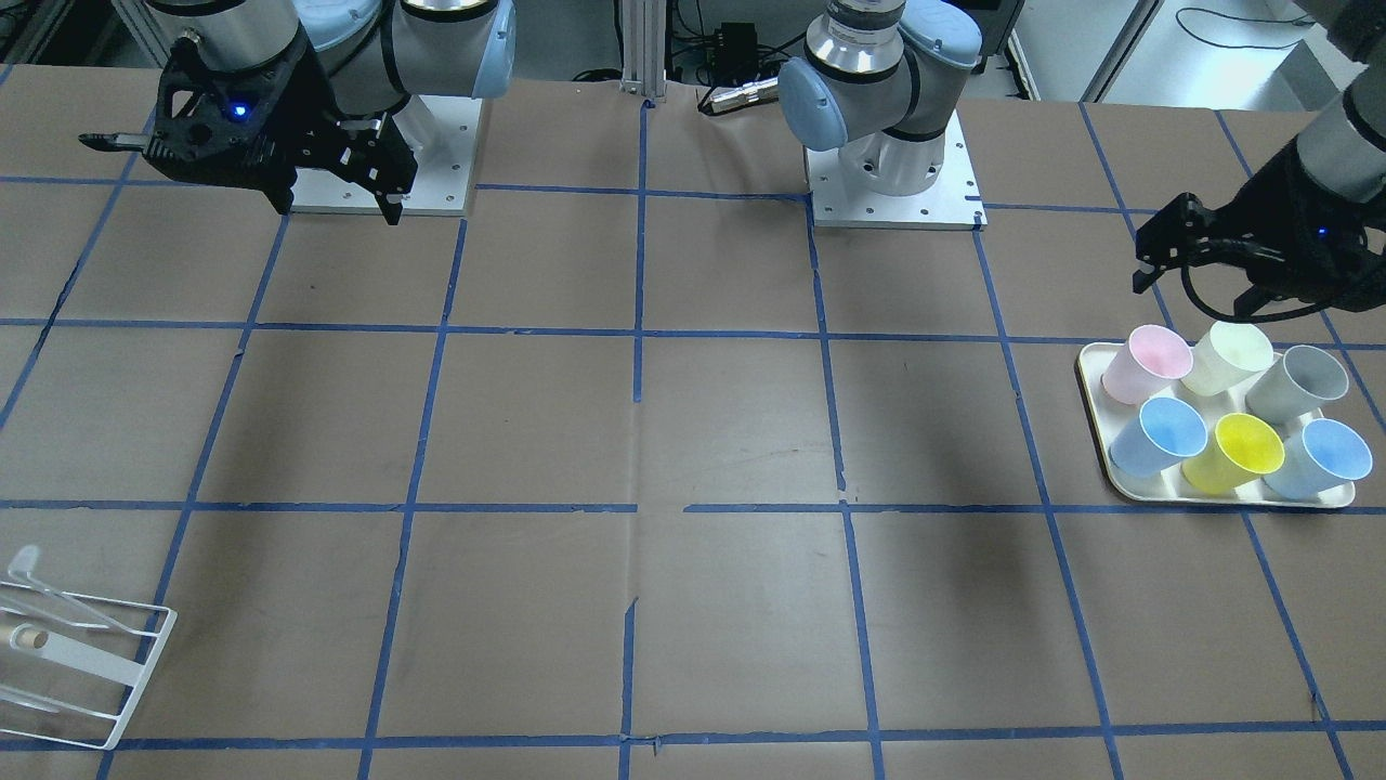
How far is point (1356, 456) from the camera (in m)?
0.852
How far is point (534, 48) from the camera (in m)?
2.293
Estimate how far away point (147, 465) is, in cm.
85.1
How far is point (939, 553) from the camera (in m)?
0.841
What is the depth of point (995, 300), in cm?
103.1
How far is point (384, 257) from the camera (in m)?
1.015
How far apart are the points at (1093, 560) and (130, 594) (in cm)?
103.0
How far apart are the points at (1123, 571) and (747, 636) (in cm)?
43.0
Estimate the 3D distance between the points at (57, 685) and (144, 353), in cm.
38.4
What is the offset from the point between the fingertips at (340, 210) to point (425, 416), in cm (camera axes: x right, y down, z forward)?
-2.6, 17.9, 26.8
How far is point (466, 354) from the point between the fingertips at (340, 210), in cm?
32.9
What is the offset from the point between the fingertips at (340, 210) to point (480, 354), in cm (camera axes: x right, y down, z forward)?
2.7, 10.3, 31.5
